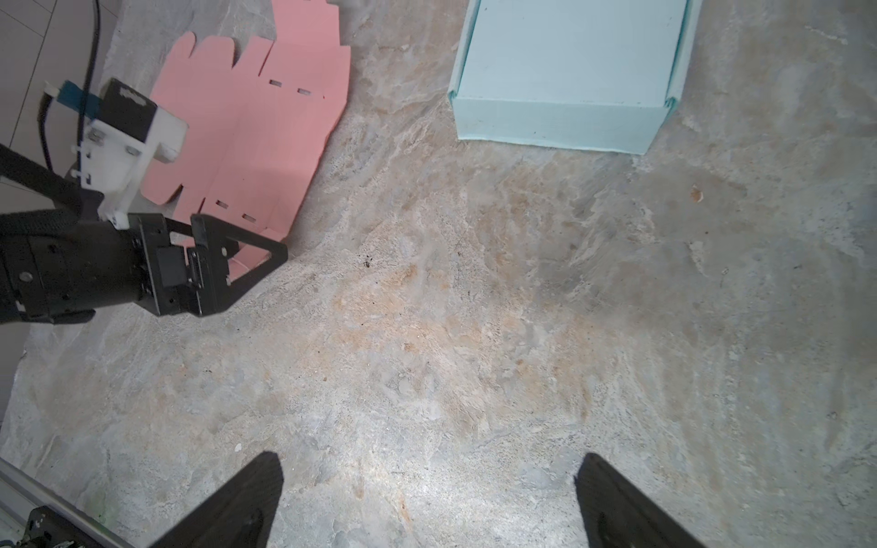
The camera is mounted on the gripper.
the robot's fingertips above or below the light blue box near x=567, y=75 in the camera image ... below
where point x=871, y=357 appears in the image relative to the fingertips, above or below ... above
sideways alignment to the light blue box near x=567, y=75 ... 11 cm to the right
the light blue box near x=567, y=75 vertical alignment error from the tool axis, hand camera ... 12 cm up
